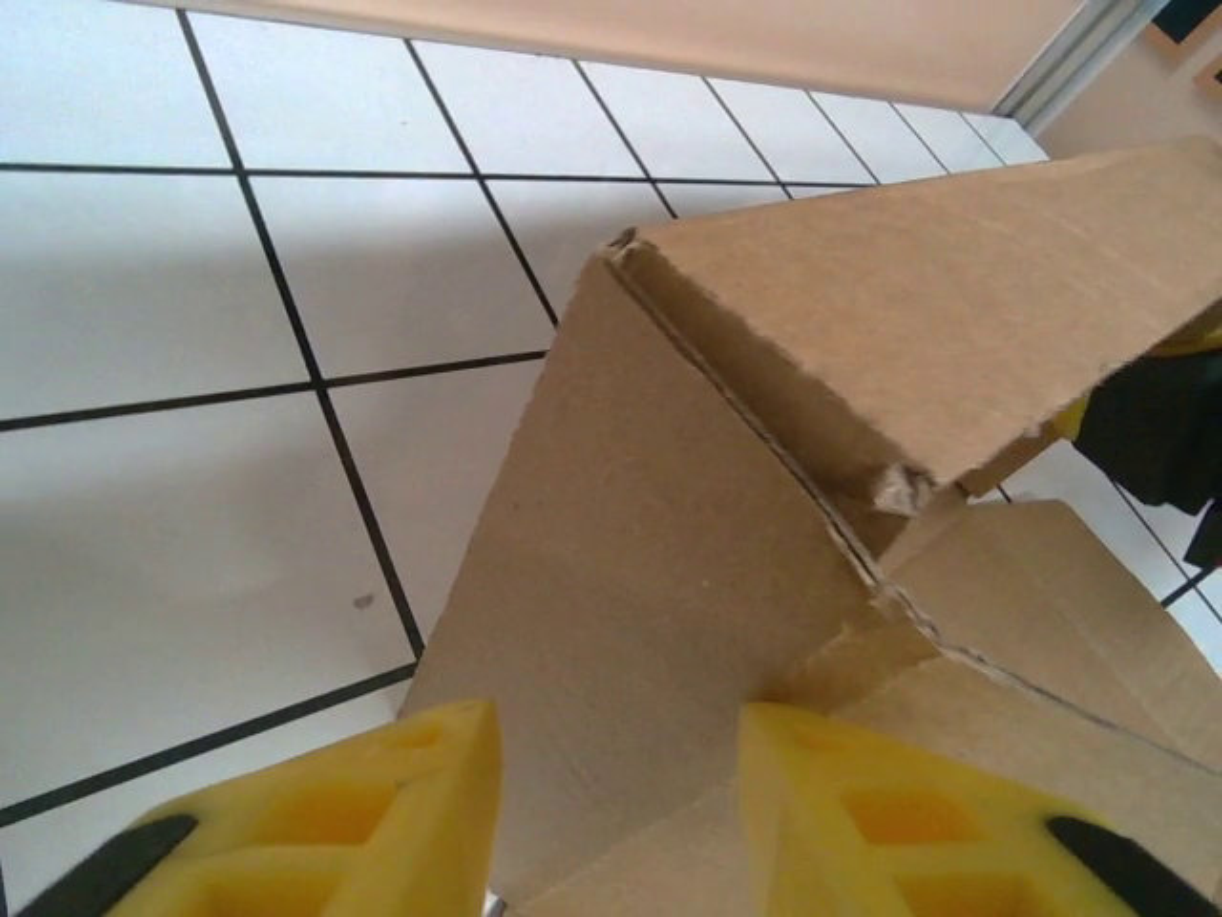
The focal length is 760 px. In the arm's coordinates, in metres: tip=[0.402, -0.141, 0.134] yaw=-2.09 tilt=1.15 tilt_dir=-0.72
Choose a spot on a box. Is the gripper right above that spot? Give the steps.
Box: pixel (770, 377)
Going straight down, the gripper lands at: (410, 879)
Offset right in the picture: about 0.001 m
Offset up in the picture: about 0.027 m
Picture right, in the arm's axes = (cos(yaw), sin(yaw)) = (cos(-2.09), sin(-2.09)) = (-0.496, -0.868)
Picture up, in the arm's axes = (-sin(yaw), cos(yaw)) = (0.868, -0.496)
Move = offset right * picture right + offset up * picture up = 0.001 * (-0.496, -0.868) + 0.027 * (0.868, -0.496) = (0.023, -0.014) m
Target = tip + move = (0.402, -0.141) + (0.023, -0.014) = (0.425, -0.155) m
Length of the move = sqrt(0.023^2 + (-0.014)^2) = 0.027 m
Lined up (within 0.02 m)? 0.027 >= 0.02, so no
